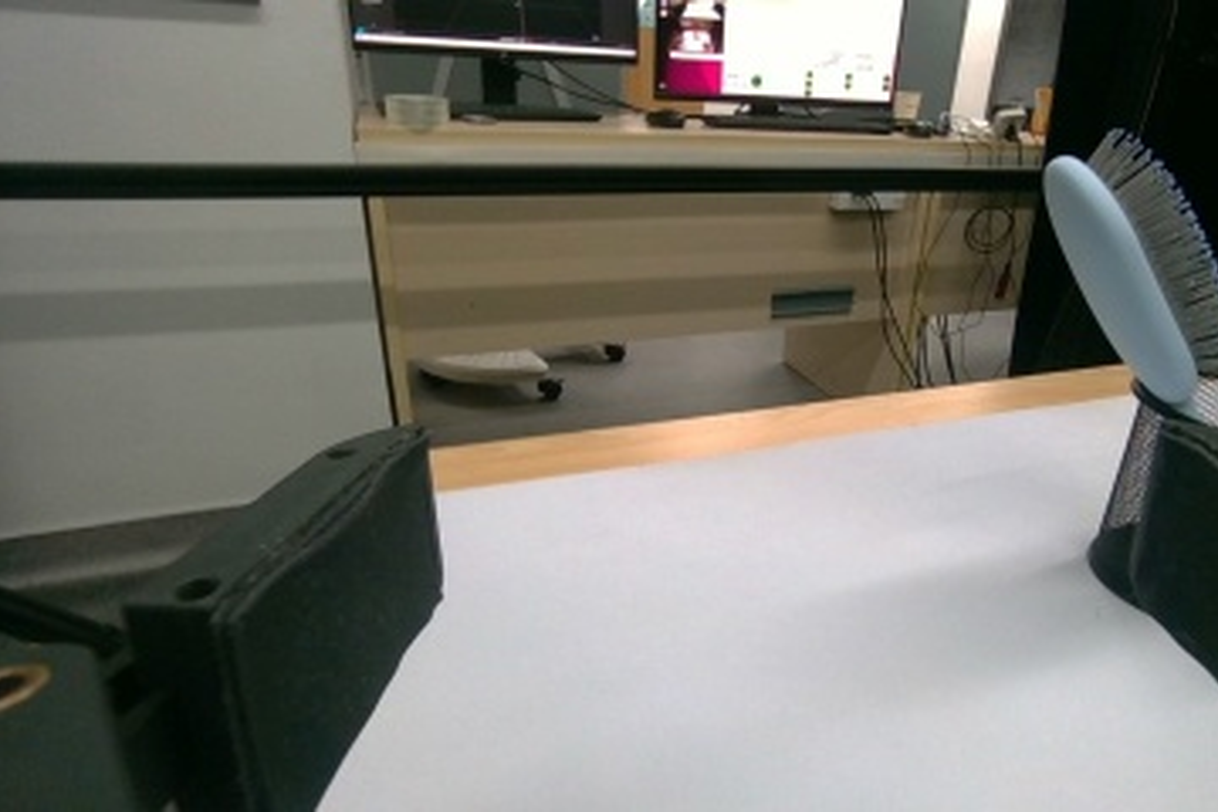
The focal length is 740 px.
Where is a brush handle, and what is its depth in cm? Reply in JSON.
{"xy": [1094, 228], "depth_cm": 28.1}
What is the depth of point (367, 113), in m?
1.337
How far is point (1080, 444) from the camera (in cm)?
50.5
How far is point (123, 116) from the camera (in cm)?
109.4
